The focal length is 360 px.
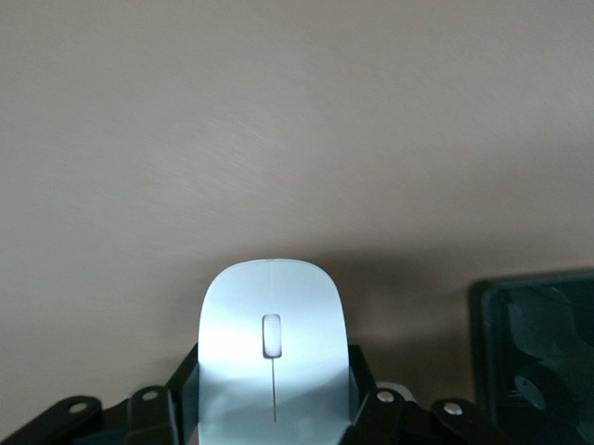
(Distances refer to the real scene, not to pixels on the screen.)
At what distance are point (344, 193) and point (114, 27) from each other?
133 millimetres

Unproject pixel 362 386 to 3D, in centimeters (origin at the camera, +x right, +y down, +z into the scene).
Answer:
(2.1, 5.4, 12.1)

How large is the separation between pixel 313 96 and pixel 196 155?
0.203 ft

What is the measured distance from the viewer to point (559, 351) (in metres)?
0.166

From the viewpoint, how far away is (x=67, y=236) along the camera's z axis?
0.550 ft

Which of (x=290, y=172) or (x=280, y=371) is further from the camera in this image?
(x=290, y=172)

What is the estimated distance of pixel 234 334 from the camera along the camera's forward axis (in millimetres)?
138

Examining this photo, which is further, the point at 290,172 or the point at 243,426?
the point at 290,172

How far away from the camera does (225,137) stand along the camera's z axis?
0.556 ft

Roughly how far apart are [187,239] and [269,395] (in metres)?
0.079

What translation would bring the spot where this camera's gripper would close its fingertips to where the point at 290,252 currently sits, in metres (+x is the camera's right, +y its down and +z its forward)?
(0.006, -0.050, 0.008)

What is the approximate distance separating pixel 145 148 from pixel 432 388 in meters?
0.181

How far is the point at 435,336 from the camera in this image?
0.175 metres

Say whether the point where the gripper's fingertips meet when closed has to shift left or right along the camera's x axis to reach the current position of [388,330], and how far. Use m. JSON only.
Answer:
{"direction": "right", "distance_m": 0.053}

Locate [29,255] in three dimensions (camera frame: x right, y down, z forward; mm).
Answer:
(-127, 14, 167)

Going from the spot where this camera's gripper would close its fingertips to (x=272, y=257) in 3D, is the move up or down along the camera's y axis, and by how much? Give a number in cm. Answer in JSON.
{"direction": "up", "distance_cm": 4.8}

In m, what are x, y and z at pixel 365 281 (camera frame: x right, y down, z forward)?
(0.031, 0.026, 0.173)

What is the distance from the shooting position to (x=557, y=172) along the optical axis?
176 mm

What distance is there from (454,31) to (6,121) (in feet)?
0.709

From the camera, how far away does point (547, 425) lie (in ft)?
0.545

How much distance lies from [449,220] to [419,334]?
58 millimetres

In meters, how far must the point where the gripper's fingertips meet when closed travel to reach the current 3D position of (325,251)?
0.056

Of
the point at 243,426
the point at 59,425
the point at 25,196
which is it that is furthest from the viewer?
the point at 25,196

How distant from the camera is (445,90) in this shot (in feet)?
0.568

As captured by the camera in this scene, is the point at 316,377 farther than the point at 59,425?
Yes

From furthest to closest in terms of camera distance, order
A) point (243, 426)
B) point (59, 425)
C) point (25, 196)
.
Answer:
point (25, 196) > point (243, 426) > point (59, 425)

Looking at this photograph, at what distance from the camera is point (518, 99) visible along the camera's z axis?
0.174 metres
